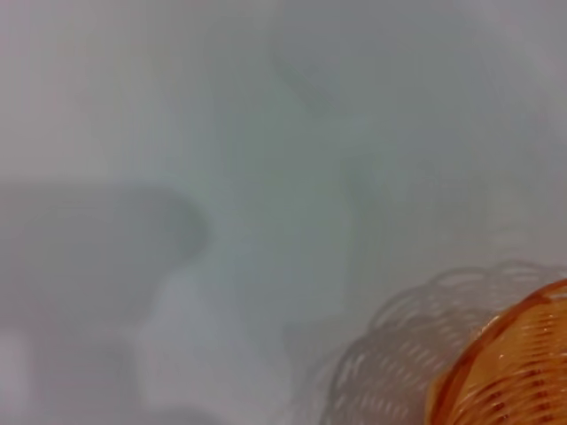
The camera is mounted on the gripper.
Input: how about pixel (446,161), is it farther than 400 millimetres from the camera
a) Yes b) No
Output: b
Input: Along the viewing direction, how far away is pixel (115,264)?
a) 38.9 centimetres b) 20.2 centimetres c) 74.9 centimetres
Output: b
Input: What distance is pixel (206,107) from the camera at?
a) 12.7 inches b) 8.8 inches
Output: b
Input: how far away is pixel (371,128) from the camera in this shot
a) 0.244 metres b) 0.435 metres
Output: a
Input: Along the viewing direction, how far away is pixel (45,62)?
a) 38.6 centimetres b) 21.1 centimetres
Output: b
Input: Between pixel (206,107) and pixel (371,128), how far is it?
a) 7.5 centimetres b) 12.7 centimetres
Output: a
